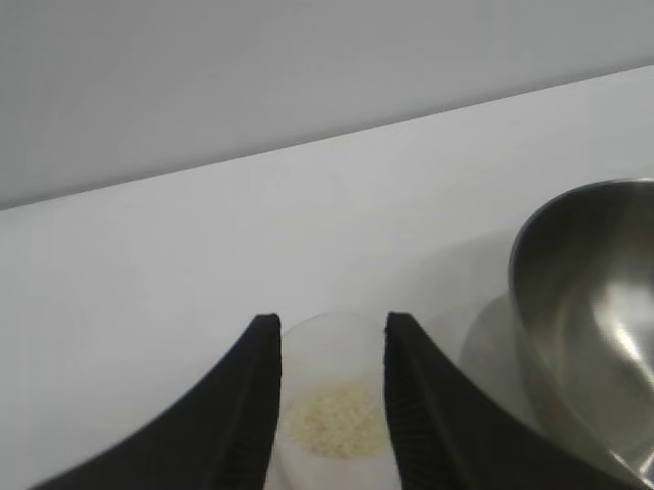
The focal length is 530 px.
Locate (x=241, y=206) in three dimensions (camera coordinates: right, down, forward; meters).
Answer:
(-0.076, -0.020, 0.438)

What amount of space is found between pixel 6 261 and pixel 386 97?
35.6 cm

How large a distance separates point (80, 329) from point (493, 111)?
0.44 metres

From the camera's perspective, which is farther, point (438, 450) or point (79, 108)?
point (79, 108)

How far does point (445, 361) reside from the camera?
0.10 m

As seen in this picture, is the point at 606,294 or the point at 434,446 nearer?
the point at 434,446

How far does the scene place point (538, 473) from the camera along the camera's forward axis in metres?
0.07

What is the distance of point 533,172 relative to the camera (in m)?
0.47

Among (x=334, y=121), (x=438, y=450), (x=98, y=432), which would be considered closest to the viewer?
(x=438, y=450)

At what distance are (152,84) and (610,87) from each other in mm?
493

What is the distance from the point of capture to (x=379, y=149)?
503 mm

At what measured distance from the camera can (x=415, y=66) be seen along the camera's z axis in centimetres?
51.2

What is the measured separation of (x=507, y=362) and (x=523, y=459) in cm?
26.6

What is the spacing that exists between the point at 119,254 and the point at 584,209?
1.049 feet

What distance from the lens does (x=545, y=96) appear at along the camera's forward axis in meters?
0.58

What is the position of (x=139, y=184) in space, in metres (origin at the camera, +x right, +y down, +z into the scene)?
(-0.167, -0.041, 0.456)

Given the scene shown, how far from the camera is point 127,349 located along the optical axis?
0.33 metres

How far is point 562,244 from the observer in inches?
12.89

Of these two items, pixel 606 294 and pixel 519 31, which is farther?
pixel 519 31

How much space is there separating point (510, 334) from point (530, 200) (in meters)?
0.15

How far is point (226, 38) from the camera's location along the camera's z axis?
0.42 metres

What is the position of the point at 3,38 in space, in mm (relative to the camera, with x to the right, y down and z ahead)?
(-219, -128, 353)

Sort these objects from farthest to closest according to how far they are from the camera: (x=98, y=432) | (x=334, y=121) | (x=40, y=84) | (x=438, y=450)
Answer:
(x=334, y=121), (x=40, y=84), (x=98, y=432), (x=438, y=450)
